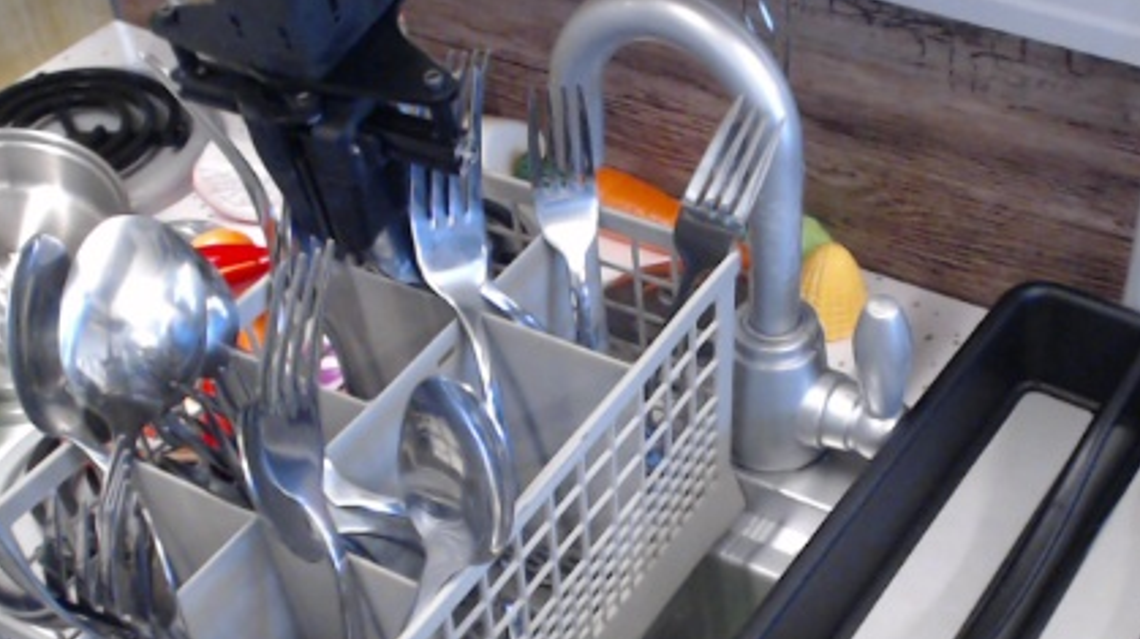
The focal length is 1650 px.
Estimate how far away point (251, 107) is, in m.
0.481
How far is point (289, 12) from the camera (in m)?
0.443
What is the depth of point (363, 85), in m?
0.461
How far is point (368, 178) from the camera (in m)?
0.486
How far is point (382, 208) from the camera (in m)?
0.514
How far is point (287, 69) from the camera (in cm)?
46.2
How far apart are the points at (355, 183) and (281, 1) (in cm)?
6.0
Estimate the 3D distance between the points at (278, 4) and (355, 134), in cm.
4.4
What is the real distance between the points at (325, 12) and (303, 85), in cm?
2.2
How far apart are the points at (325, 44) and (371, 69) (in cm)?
1.4
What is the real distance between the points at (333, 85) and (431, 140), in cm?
3.0
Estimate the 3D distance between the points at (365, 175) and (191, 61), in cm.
6.6
